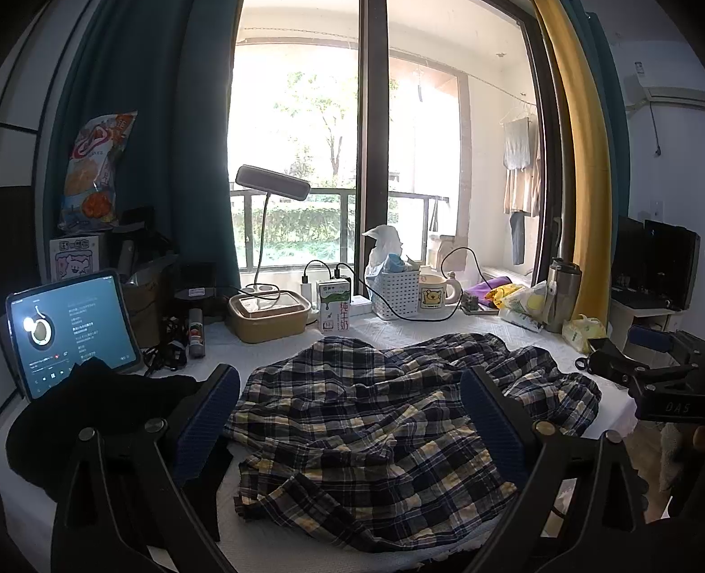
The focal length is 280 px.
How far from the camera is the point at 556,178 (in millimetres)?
844

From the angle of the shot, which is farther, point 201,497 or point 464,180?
point 464,180

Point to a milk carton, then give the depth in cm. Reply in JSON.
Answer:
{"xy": [334, 306], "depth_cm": 56.6}

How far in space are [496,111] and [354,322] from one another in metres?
2.231

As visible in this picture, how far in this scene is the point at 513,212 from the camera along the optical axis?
6.077 feet

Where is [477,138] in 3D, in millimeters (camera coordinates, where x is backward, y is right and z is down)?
(-2021, 1113, -1319)

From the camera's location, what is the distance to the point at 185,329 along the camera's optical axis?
450 millimetres

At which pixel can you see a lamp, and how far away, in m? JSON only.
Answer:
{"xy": [272, 185], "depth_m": 0.504}

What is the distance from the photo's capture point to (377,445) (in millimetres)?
251

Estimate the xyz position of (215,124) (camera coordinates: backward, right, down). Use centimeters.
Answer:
(-42.4, -26.8, -31.9)

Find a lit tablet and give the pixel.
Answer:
[72, 331]

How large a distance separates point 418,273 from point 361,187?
0.904 ft

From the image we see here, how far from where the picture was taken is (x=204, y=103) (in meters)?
0.397

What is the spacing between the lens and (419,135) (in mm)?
2156

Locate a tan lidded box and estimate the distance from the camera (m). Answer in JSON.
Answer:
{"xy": [268, 315], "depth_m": 0.520}

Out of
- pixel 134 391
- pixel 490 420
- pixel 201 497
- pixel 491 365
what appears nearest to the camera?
pixel 490 420

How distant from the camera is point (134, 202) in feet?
1.588

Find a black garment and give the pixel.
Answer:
(96, 412)

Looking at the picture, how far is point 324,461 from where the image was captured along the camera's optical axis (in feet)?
0.728

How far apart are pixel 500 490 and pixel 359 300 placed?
55.6cm

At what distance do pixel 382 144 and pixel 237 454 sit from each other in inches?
28.90

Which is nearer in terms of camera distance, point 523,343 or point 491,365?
point 491,365
